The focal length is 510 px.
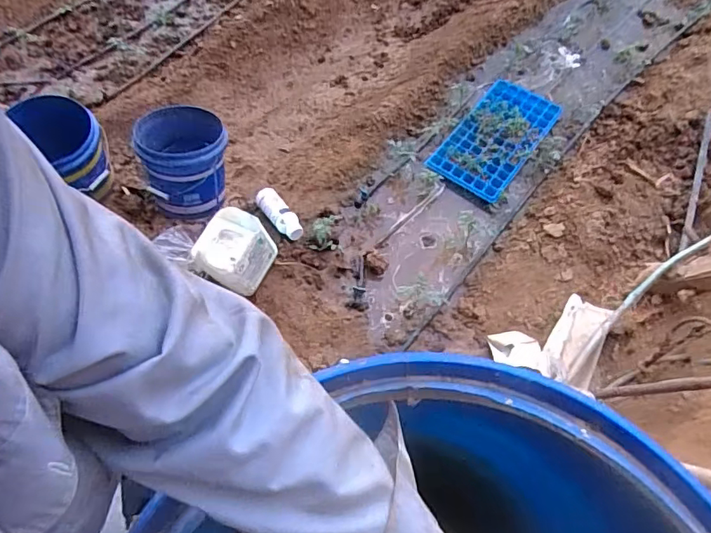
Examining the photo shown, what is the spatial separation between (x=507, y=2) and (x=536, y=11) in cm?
12.2

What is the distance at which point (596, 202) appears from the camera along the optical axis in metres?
1.658

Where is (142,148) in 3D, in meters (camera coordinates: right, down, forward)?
(-0.601, -0.332, 1.439)

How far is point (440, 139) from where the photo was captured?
1800mm

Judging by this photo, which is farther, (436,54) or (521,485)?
(436,54)

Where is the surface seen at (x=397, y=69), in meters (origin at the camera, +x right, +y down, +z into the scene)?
(0.167, -0.781, 2.019)

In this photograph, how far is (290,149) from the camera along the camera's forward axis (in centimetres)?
183.0

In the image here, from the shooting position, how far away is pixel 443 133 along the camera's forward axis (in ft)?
5.900

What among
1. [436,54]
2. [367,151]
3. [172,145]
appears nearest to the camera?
[172,145]

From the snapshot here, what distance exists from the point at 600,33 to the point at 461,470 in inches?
74.00

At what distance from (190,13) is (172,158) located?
891 millimetres

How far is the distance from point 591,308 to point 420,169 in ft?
2.269

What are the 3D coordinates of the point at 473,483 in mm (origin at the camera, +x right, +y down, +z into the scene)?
(218, 402, 944)

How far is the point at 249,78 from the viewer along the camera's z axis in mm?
1951

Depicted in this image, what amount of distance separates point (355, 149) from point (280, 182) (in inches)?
10.87

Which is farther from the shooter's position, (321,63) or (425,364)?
(321,63)

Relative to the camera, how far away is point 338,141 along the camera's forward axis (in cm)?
176.3

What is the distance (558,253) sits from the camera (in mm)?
1607

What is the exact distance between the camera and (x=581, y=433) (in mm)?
439

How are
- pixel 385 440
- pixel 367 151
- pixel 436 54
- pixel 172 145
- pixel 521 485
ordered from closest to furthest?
pixel 385 440
pixel 521 485
pixel 172 145
pixel 367 151
pixel 436 54

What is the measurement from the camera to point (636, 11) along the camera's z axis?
6.904 ft

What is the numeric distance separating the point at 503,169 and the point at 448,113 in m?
0.287

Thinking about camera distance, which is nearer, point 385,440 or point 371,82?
point 385,440
